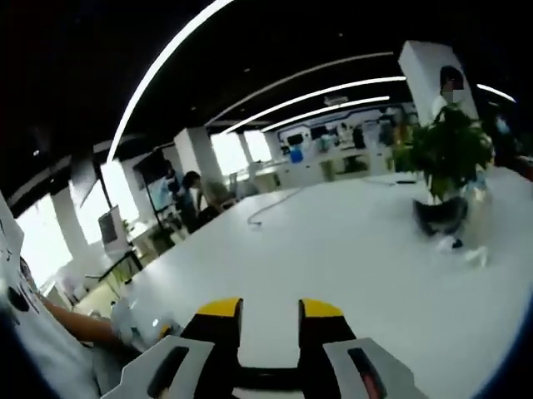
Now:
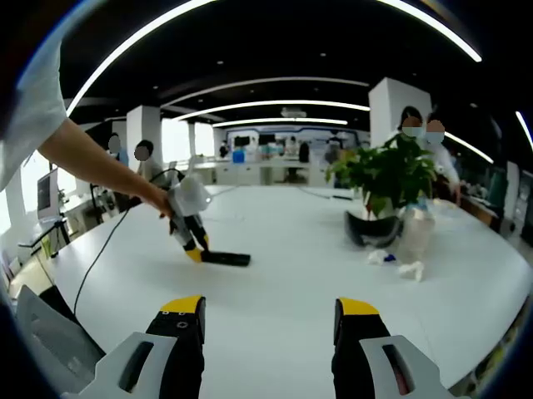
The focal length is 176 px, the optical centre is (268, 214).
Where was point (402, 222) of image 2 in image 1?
[466, 203]
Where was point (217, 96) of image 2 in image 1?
[258, 101]
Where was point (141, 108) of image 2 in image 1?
[186, 131]
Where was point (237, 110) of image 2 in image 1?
[281, 110]
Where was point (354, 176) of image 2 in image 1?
[412, 160]
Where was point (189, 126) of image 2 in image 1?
[239, 136]
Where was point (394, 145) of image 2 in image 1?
[442, 119]
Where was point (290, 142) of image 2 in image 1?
[342, 130]
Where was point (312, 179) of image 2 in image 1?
[373, 166]
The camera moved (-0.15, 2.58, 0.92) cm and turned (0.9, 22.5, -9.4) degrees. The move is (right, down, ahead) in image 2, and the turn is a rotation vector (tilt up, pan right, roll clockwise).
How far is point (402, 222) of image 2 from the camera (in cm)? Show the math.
Match in image 1: (466, 203)
Lens distortion: too large to triangulate
Estimated depth ≈ 38.5 cm
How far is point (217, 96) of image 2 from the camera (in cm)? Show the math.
Match in image 1: (258, 101)
Lens distortion: too large to triangulate
Estimated depth ≈ 373.5 cm
